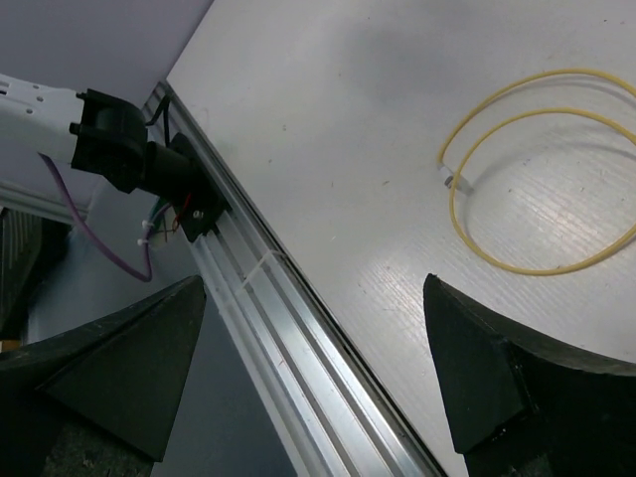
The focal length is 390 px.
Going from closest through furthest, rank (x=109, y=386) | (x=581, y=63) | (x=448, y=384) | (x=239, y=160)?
(x=109, y=386)
(x=448, y=384)
(x=581, y=63)
(x=239, y=160)

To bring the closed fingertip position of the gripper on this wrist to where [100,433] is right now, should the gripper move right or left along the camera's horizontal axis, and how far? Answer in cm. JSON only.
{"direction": "left", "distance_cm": 4.3}

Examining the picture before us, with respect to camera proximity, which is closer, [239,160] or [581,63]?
[581,63]

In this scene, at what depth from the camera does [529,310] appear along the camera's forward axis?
23.5 cm

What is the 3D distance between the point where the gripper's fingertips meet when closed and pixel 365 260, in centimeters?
17.4

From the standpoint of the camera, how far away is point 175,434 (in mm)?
401

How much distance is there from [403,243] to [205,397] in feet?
0.834

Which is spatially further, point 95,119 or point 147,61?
point 147,61

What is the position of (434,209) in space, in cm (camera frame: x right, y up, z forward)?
(8.2, 2.0, 29.3)

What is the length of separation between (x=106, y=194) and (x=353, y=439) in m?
0.652

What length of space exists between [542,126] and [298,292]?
231 millimetres

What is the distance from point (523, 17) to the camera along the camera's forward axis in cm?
29.2

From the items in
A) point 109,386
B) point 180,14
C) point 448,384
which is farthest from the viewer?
point 180,14

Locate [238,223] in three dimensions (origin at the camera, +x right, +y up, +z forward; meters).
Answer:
(-0.098, 0.015, 0.439)

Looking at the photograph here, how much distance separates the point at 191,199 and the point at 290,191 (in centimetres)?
16.7

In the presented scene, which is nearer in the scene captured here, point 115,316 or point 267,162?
point 115,316

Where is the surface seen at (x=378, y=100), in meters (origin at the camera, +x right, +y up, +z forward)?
(0.048, 0.125, 0.360)

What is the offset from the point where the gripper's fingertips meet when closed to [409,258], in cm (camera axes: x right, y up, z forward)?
(6.8, 0.2, 14.5)

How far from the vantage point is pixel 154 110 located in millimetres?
686

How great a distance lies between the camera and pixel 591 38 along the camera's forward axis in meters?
0.256

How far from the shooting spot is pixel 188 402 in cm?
40.2

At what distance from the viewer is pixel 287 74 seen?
464mm

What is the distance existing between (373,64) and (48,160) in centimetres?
36.0

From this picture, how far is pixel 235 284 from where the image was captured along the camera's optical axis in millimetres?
412

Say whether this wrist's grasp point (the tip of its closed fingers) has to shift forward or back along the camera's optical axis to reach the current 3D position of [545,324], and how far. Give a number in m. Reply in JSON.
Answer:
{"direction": "forward", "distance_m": 0.078}

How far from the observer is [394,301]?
0.962 ft

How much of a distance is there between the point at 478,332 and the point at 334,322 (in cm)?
23.9
